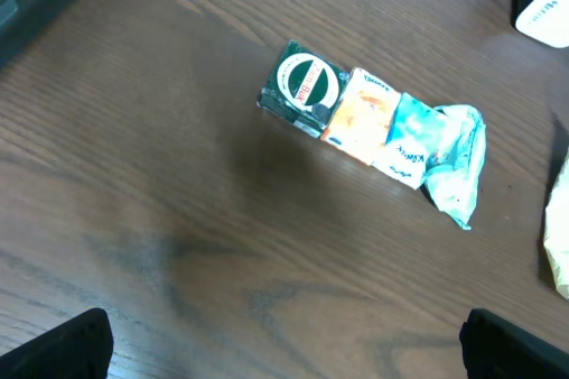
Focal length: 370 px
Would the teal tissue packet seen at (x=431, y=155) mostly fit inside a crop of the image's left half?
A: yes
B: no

B

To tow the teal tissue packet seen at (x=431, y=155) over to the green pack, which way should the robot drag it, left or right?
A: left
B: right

A

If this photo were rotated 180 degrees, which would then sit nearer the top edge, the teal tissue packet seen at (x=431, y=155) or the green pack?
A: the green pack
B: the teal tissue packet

B

